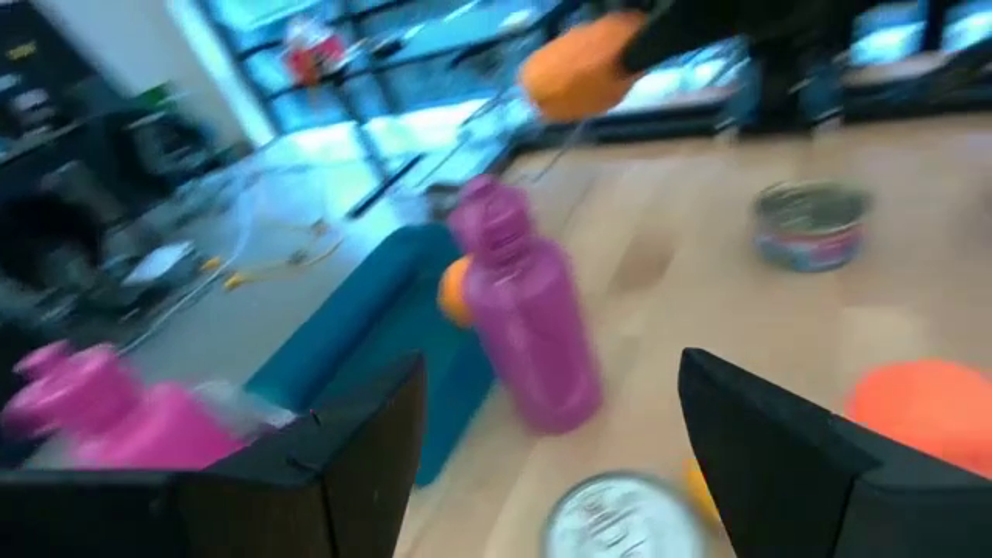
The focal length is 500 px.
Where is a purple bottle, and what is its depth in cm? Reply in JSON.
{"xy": [521, 299], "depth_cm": 29.8}
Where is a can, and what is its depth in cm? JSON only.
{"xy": [811, 211], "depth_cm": 41.9}
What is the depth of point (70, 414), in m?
0.268
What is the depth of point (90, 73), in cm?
277.3
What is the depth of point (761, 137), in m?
0.612
